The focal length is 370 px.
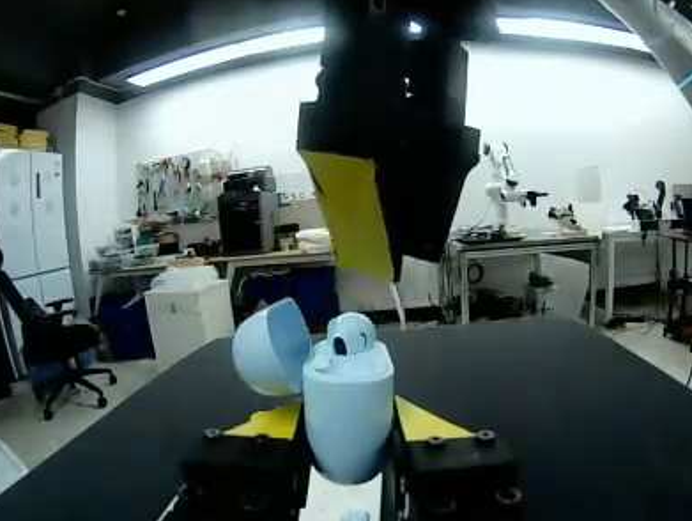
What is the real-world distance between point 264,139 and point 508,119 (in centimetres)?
216.1

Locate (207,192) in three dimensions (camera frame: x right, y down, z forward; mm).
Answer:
(-1270, -625, 3238)

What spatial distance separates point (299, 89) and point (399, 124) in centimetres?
339.1

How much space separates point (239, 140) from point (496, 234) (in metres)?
2.344

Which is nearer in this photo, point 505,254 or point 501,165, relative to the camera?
point 505,254

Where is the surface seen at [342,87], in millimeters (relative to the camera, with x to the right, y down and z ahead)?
(-1, -43, 86)

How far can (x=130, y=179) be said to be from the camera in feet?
11.174

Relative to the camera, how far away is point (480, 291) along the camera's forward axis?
8.963 ft

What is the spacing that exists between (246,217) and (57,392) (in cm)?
188.5

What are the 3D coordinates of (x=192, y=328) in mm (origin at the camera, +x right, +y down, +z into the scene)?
(-931, 410, 2100)

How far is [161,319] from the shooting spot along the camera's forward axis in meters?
2.127

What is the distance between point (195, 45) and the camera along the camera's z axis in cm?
276.0

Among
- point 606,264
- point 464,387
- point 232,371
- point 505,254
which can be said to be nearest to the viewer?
point 464,387

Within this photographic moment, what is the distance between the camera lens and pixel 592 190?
2.368 metres

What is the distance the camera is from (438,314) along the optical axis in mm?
3172

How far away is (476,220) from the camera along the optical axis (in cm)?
289.0

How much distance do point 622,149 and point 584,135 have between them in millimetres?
440

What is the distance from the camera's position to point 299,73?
3090 mm

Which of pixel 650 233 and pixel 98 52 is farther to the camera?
pixel 98 52

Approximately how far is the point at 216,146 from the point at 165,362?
2.021 m

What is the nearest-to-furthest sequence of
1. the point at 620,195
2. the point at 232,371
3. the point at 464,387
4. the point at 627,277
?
the point at 464,387
the point at 232,371
the point at 620,195
the point at 627,277

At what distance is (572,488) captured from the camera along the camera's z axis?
206 mm
